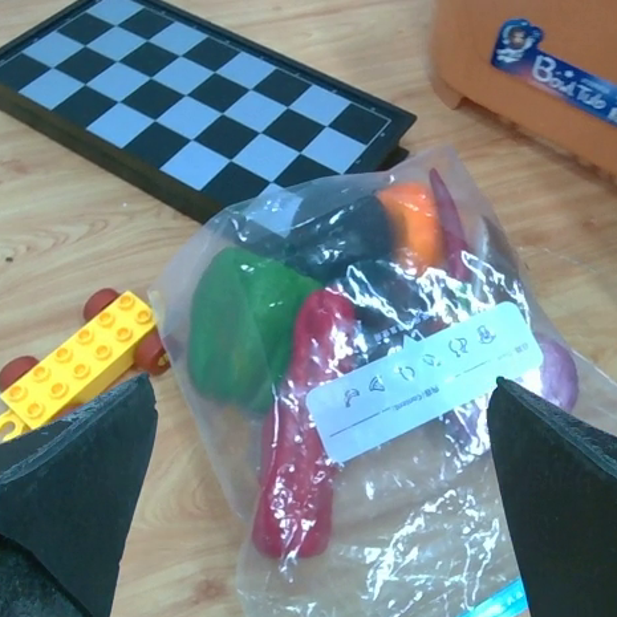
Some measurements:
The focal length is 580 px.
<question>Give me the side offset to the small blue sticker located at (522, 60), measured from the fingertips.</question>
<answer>The side-to-side move that centers the gripper on the small blue sticker located at (522, 60) is 14.1 centimeters right.</answer>
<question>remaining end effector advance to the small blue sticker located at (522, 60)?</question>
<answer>Depth-wise, along the approach, the small blue sticker located at (522, 60) lies in front of the fingers by 32.8 centimeters.</answer>
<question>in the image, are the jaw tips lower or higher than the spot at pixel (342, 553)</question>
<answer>The jaw tips are higher in the image.</answer>
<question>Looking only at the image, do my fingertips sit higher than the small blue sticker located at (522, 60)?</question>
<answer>No.</answer>
